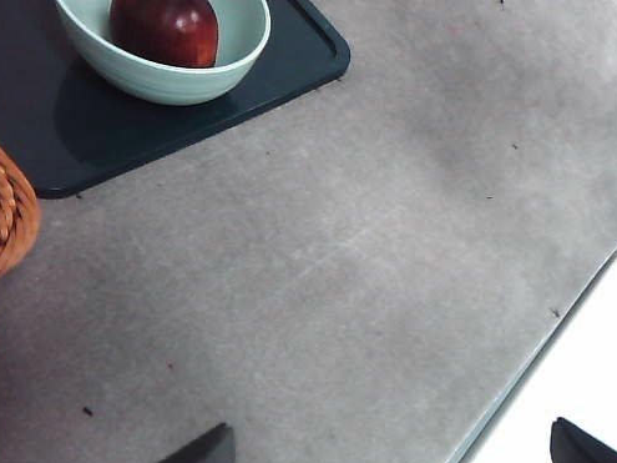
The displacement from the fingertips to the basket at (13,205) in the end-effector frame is 16.1 centimeters to the left, 2.5 centimeters up and 13.2 centimeters forward.
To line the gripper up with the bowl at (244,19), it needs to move 9.7 centimeters to the left.
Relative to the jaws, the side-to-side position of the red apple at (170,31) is 12.8 centimeters to the left.
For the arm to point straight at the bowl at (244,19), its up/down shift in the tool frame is 11.2 centimeters up.
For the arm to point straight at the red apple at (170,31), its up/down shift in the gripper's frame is 10.1 centimeters up.
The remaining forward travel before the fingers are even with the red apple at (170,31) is 25.0 centimeters.
